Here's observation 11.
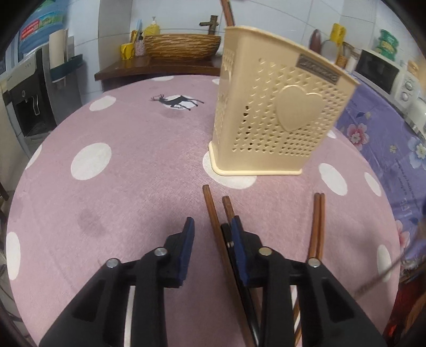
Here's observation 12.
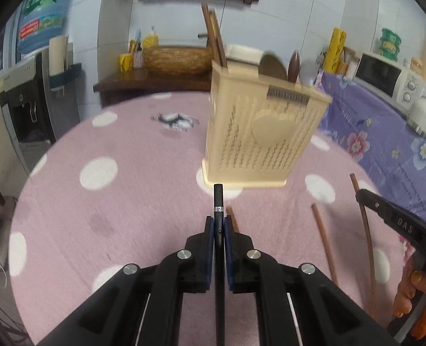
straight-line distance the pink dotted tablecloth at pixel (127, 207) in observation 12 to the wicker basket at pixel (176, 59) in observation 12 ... 26.3in.
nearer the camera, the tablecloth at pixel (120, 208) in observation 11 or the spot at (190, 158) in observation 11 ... The tablecloth at pixel (120, 208) in observation 11.
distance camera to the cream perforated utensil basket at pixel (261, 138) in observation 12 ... 7.6in.
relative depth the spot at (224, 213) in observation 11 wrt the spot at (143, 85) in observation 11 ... -7.5in.
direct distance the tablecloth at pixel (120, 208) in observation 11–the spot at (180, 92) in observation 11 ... 11.7in.
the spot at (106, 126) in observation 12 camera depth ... 13.0in.
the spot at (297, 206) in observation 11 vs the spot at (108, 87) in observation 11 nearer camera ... The spot at (297, 206) in observation 11.
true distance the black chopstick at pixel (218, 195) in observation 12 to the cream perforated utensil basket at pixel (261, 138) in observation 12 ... 3.7in.
